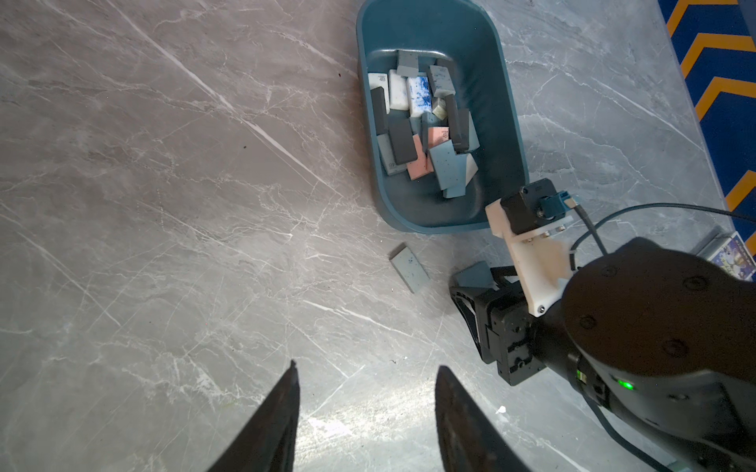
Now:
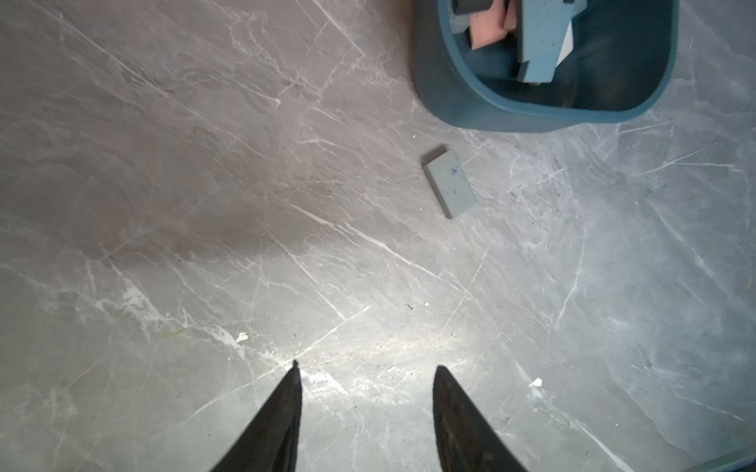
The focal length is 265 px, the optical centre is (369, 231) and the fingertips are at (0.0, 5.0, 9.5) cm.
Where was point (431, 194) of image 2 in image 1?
[398, 278]
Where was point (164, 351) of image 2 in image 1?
[224, 418]
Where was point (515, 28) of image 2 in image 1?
[433, 170]
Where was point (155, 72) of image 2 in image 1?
[215, 231]
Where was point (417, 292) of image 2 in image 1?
[398, 349]
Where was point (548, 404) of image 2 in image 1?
[514, 427]
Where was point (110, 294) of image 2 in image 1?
[188, 380]
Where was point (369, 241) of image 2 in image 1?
[359, 317]
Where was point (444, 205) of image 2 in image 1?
[407, 284]
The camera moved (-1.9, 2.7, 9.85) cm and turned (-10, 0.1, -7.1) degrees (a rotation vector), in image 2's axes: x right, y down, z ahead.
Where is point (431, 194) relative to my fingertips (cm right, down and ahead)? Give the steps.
Same point in image 1: (398, 278)
Lens distortion: small, but non-square pixels can throw off triangulation
Depth by eye ≈ 20.6 cm
Right of the camera ≈ 4.8 cm
Down from the camera ≈ -2.7 cm
Offset = (right, down, depth) − fingertips = (4.8, -2.7, 20.6) − (0.0, 5.0, 9.5) = (4.8, -7.7, 11.1) cm
Between the fingers? no
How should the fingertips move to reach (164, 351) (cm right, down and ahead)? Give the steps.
Same point in image 1: (224, 418)
Lens distortion: small
Without the rotation = (224, 418) rotated by (10, -0.1, 7.1) degrees = (219, 339)
Disparity in x = 219 − 164 = 55 px
Pixels from centre = 219 − 369 = -150 px
Depth = (focal length × move right − pixels from centre × move ahead) / disparity = (265 × (-1.9) − (-150) × 9.85) / 55 = (-503.5 − (-1477.5)) / 55 = 974 / 55 = 17.7 cm
Right of the camera ≈ -13.7 cm
Down from the camera ≈ 7.5 cm
Offset = (right, down, depth) − fingertips = (-13.7, 7.5, 17.7) − (0.0, 5.0, 9.5) = (-13.7, 2.5, 8.2) cm
Between the fingers? no
